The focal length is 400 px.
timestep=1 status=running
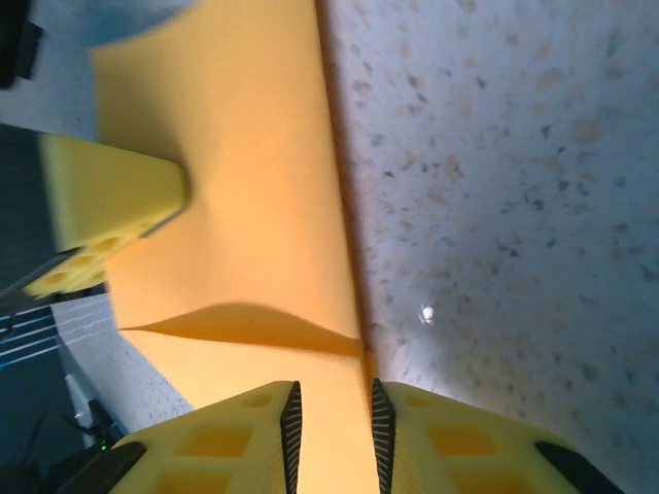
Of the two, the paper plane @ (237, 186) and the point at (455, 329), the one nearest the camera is the point at (455, 329).
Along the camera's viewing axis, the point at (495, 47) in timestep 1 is 7.0 centimeters out.
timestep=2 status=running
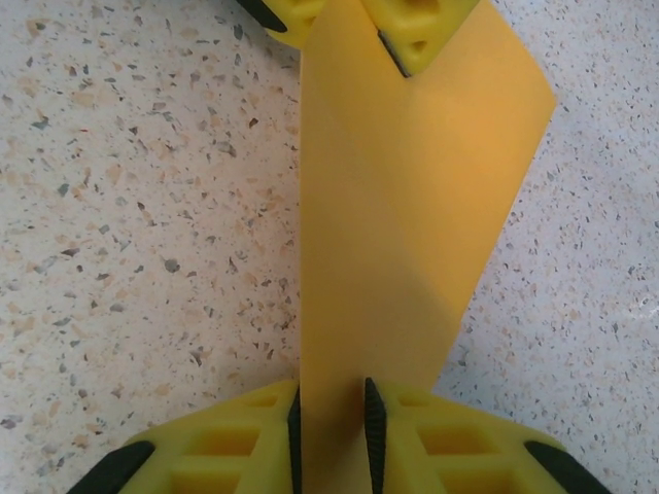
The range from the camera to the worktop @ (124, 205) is 10.2 centimeters.
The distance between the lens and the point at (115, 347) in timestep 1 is 35.4 centimeters.
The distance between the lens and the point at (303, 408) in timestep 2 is 8.8 centimeters.
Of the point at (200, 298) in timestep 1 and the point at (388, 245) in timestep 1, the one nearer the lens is the point at (388, 245) in timestep 1.
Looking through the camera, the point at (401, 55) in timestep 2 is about 9.9 centimeters away.
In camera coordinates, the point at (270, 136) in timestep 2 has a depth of 12.2 centimeters.
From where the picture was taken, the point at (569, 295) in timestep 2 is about 16.6 centimeters away.
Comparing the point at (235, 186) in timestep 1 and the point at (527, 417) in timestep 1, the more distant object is the point at (235, 186) in timestep 1.
